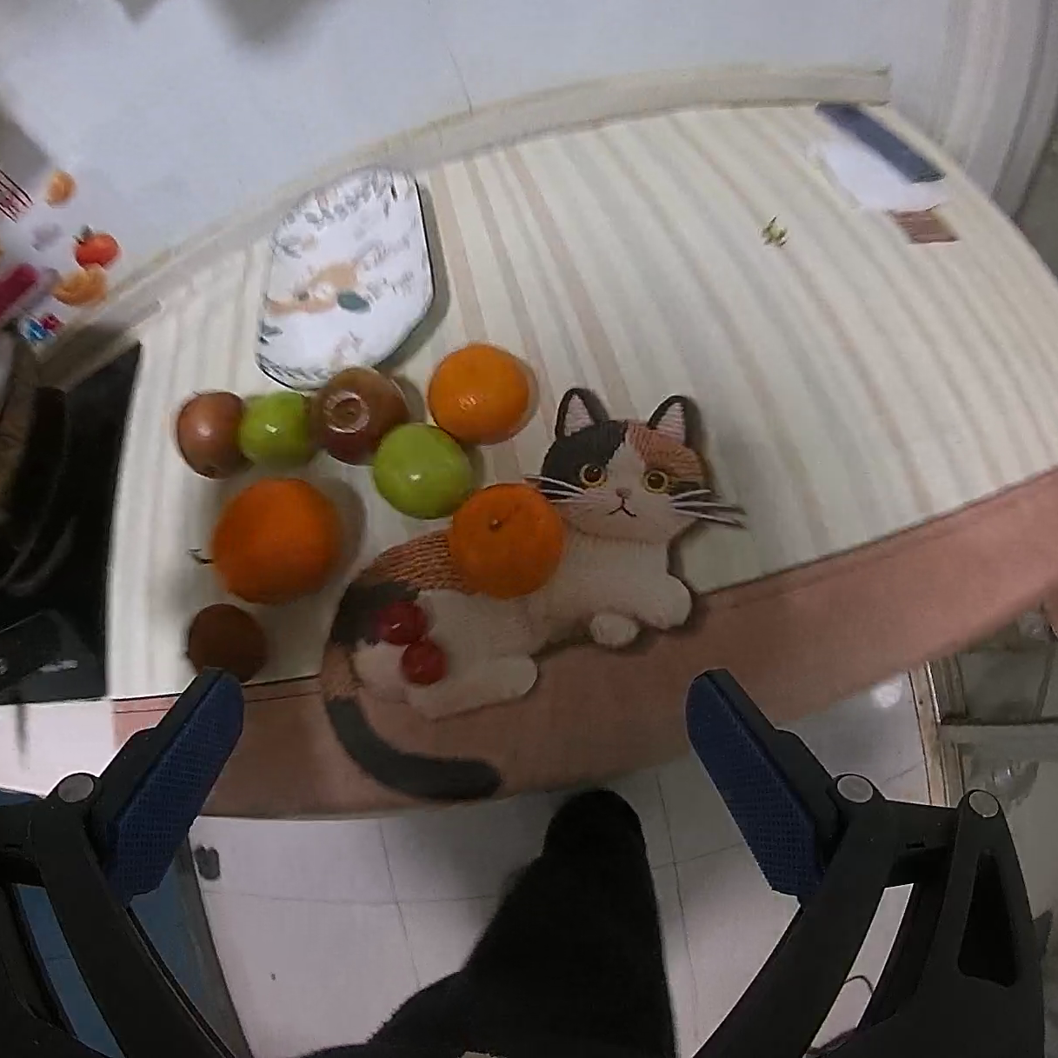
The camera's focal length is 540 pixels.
Q: What distance is there between the green apple at (425, 475) and the plate at (348, 288)? Answer in centimeters.
A: about 23.8 cm
Q: For my lab report, what is the width of the orange at (508, 530)? Answer in centimeters.
A: about 6.2 cm
Q: which one closer to camera, the orange at (508, 530) or the plate at (348, 288)?
A: the orange
